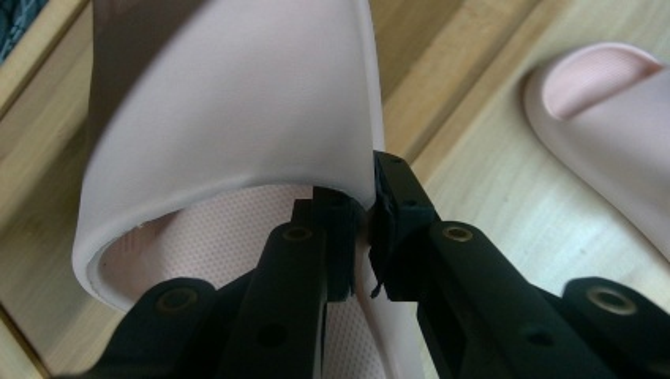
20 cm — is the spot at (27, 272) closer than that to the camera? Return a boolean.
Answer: false
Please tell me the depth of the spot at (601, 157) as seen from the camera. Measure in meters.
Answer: Roughly 0.264 m from the viewpoint.
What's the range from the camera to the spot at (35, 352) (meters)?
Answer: That's 0.363 m.
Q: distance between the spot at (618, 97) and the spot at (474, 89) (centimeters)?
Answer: Just about 10.9 cm.
